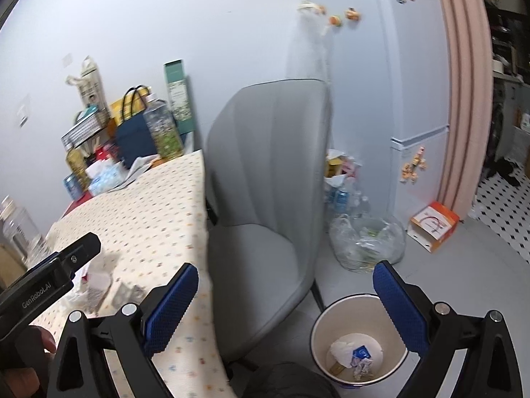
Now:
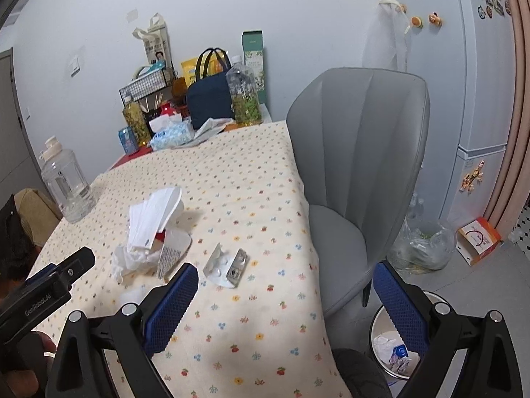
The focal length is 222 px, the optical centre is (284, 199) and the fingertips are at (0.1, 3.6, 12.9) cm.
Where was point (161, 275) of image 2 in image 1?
[91, 311]
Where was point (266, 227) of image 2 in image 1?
[161, 263]
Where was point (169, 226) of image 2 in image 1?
[91, 270]
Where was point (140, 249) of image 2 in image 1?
[73, 291]
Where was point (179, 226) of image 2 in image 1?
[104, 268]
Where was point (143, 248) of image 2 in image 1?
[75, 290]
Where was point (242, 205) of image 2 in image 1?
[148, 244]
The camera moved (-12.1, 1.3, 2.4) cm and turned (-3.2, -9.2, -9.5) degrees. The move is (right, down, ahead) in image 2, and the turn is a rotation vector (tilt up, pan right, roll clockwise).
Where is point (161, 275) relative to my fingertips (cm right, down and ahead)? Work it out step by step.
Same point in image 1: (91, 311)
Lens distortion: too large to triangulate
Estimated depth ≈ 23.0 cm
Right of the camera ≈ -15.1 cm
Down from the camera ≈ 9.3 cm
Offset = (right, down, depth) - fingertips = (-15.1, 9.3, 23.0) - (0.1, 3.6, 12.9) = (-15.2, 5.7, 10.1) cm
Is that point where the fingertips would close? no
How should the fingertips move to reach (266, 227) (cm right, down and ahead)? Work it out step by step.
Same point in image 1: (161, 263)
Lens distortion: too large to triangulate
Estimated depth ≈ 28.8 cm
Right of the camera = (x - centre x) * depth / focal length = (266 - 284) * 28.8 / 222 = -2.3 cm
Down from the camera = (y - centre y) * depth / focal length = (227 - 199) * 28.8 / 222 = 3.6 cm
Offset = (right, down, depth) - fingertips = (-2.3, 3.6, 28.8) - (0.1, 3.6, 12.9) = (-2.4, 0.0, 15.9) cm
Is that point where the fingertips would close? no
